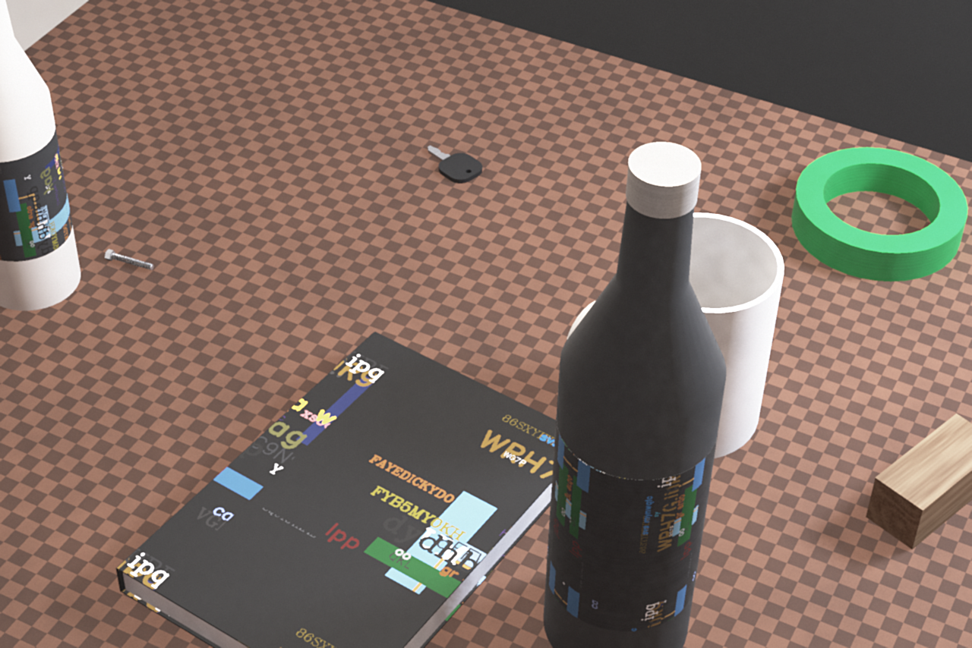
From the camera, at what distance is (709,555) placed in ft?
3.235

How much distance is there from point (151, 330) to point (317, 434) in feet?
0.506

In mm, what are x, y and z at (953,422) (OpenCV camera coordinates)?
(263, 55, 1020)

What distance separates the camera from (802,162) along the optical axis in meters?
1.250

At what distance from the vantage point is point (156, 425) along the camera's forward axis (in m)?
1.051

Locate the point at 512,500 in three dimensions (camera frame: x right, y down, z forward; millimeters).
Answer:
(14, 96, 986)

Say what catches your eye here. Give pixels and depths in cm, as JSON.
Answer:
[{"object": "bolt", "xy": [128, 260], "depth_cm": 115.3}, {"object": "block", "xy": [925, 484], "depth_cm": 98.4}]

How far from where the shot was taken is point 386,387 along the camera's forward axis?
3.444 ft

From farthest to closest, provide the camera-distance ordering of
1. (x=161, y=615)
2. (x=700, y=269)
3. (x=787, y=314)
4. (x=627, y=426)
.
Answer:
(x=787, y=314)
(x=700, y=269)
(x=161, y=615)
(x=627, y=426)

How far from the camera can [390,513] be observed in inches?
38.49

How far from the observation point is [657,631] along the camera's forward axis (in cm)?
90.3

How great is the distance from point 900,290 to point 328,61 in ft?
1.483

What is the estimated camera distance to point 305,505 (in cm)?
98.1

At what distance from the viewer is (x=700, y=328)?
0.798m

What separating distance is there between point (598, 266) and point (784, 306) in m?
0.121

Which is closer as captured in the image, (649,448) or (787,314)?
(649,448)

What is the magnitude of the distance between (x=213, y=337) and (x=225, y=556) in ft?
0.638

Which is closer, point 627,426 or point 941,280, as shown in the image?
point 627,426
